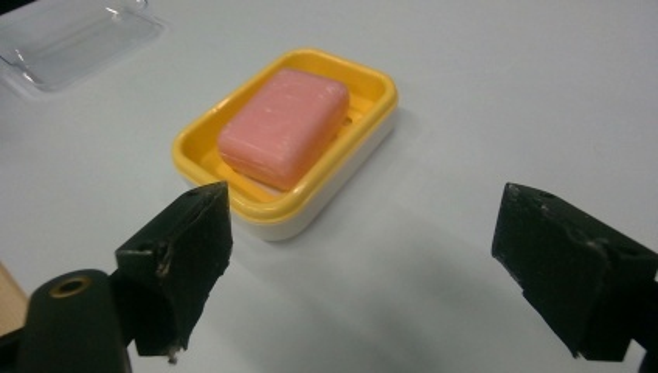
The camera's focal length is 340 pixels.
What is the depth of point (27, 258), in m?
0.200
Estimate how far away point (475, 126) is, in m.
0.234
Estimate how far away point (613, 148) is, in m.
0.215
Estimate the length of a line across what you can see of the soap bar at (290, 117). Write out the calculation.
True span ≈ 7.8 cm
Endpoints: (245, 174), (324, 77)
Apparent span = √((324 - 245)² + (174 - 77)²) = 125 px
